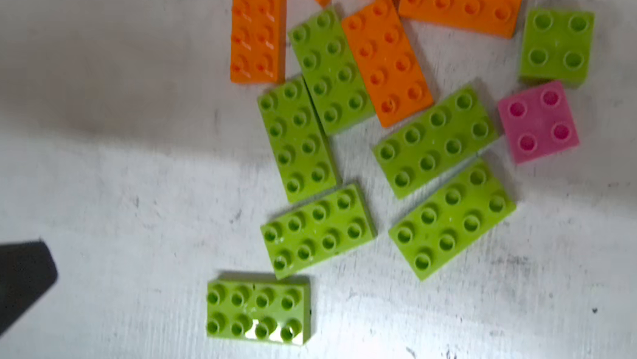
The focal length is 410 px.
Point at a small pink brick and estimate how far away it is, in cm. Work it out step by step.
Pixel: (539, 120)
Edge pixels: (504, 133), (571, 112)
Span in pixels = √((571 - 504)² + (133 - 112)²) = 70 px
Real span ≈ 3.3 cm
Depth = focal length × real span / span in pixels = 410 × 3.3 / 70 = 19.3 cm
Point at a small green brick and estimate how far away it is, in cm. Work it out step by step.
Pixel: (558, 44)
Edge pixels: (522, 43), (590, 50)
Span in pixels = √((590 - 522)² + (50 - 43)²) = 68 px
Real span ≈ 3.3 cm
Depth = focal length × real span / span in pixels = 410 × 3.3 / 68 = 19.9 cm
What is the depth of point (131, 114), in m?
0.284
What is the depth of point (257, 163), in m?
0.262
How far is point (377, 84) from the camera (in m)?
0.233
